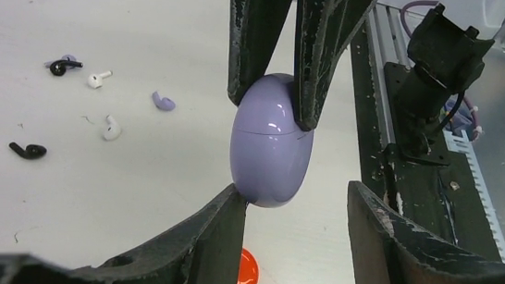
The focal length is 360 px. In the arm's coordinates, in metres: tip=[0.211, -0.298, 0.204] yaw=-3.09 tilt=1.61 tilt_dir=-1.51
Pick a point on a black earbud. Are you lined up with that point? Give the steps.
Black earbud: pixel (34, 151)
Where the gripper would land if it went straight down: (294, 188)
Offset right in the image ≈ -0.213 m
Offset up in the image ≈ 0.133 m
Image right, in the arm's axes = (cos(yaw), sin(yaw)) = (cos(-3.09), sin(-3.09)) = (-0.999, -0.052)
Image up, in the arm's axes = (-sin(yaw), cos(yaw)) = (0.052, -0.999)
Move = offset right × image right + offset up × image up = -0.213 × (-0.999, -0.052) + 0.133 × (0.052, -0.999) = (0.220, -0.122) m
Target = tip + move = (0.211, -0.298) + (0.220, -0.122) = (0.431, -0.420) m
Distance to move = √(0.220² + (-0.122)²) = 0.252 m
Lined up (within 0.02 m)? 0.252 ≥ 0.02, so no
